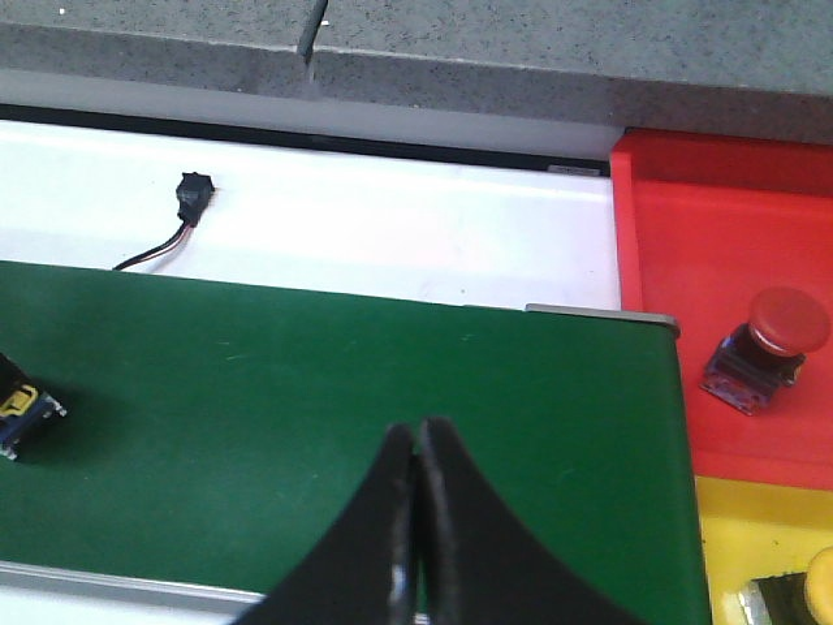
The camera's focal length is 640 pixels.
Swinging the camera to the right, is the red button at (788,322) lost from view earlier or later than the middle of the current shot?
later

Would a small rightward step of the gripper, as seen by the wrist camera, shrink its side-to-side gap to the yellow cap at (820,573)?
yes

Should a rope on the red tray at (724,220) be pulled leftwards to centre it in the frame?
yes

